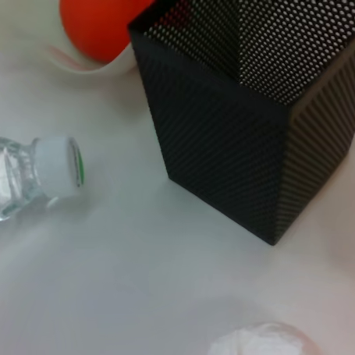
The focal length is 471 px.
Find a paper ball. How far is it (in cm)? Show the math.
Position in the image: (261, 354)
Endpoints: (210, 348), (318, 348)
Span in pixels = 318 - 210 = 108 px
True span ≈ 4.8 cm
Depth = focal length * true span / span in pixels = 471 * 4.8 / 108 = 20.9 cm
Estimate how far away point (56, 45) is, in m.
0.33
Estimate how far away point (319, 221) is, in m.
0.24
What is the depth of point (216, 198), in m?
0.24
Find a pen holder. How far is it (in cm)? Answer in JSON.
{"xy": [265, 132], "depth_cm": 16.6}
